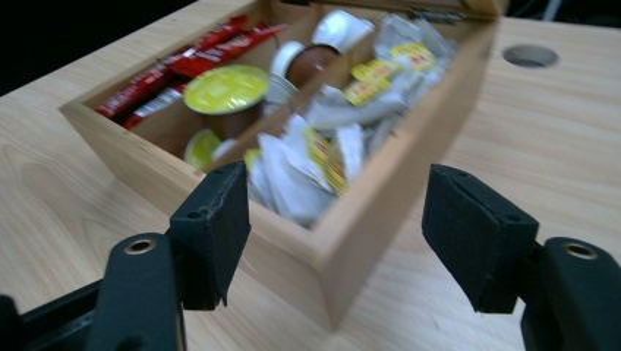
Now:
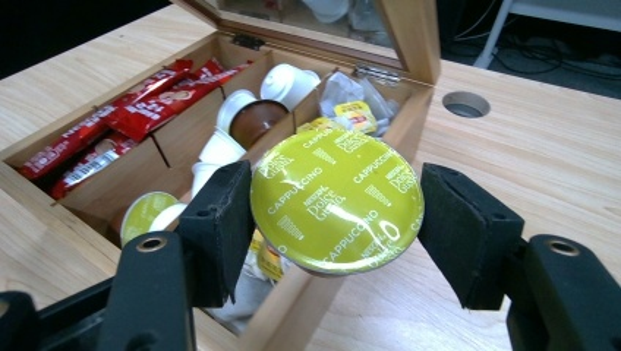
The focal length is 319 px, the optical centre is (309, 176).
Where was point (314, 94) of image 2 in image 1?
[369, 36]
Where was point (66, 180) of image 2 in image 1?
[137, 113]
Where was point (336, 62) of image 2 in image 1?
[389, 8]
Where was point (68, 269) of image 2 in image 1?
[134, 211]
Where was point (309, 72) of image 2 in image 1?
[362, 20]
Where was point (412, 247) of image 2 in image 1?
hidden
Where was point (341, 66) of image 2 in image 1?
[396, 11]
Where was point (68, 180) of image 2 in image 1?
[138, 113]
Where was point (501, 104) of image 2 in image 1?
[574, 54]
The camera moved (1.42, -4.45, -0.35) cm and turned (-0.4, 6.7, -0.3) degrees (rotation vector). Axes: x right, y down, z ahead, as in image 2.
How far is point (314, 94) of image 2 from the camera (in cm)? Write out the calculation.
Same point in image 1: (369, 36)
Lens distortion: small
Corrected for the turn = (369, 36) rotated by (0.4, -6.7, 0.3) degrees = (332, 36)
Parallax in y = 36 - 94 = -58 px
Pixels from centre = 36 - 176 = -140 px
Depth = (focal length × move down - pixels from centre × move ahead) / parallax = (319 × (-4.45) - (-140) × (-0.35)) / (-58) = (-1419.55 - 49) / (-58) = -1468.55 / (-58) = 25.3 cm
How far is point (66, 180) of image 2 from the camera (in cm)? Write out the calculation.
Same point in image 1: (137, 113)
Lens distortion: small
Corrected for the turn = (137, 113) rotated by (0.4, -6.7, 0.3) degrees = (85, 105)
Parallax in y = 105 - 180 = -75 px
Pixels from centre = 105 - 176 = -71 px
Depth = (focal length × move down - pixels from centre × move ahead) / parallax = (319 × (-4.45) - (-71) × (-0.35)) / (-75) = (-1419.55 - 24.85) / (-75) = -1444.4 / (-75) = 19.3 cm
